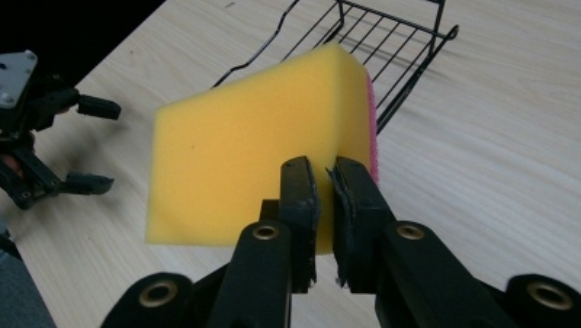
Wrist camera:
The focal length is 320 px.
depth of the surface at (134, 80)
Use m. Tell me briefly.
The z-distance from the camera to the surface at (134, 80) is 0.410 meters.
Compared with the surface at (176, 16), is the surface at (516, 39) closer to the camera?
Yes.
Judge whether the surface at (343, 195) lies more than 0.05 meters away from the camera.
Yes.
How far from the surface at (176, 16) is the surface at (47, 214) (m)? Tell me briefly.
Measured point to point, the surface at (47, 214) and the surface at (176, 16) are 0.299 meters apart.
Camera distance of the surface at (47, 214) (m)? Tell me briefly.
The distance between the lens and the surface at (47, 214) is 0.355 meters.
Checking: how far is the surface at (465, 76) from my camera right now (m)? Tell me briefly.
Relative to the camera, the surface at (465, 76) sits at a depth of 0.283 meters.
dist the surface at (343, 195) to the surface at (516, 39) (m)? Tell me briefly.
The surface at (343, 195) and the surface at (516, 39) are 0.303 meters apart.
